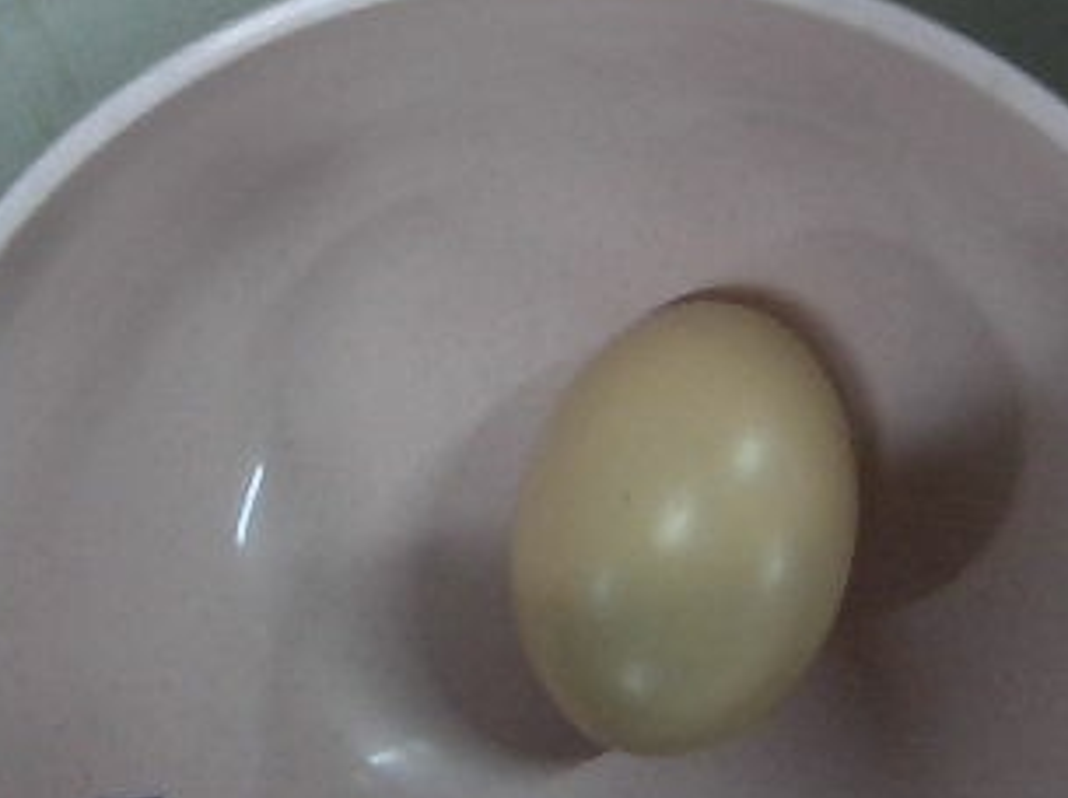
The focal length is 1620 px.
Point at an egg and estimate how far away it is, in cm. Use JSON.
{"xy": [695, 477], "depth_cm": 19.5}
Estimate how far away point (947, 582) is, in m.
0.212
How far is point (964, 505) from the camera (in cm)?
20.9
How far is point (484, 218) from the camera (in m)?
0.214
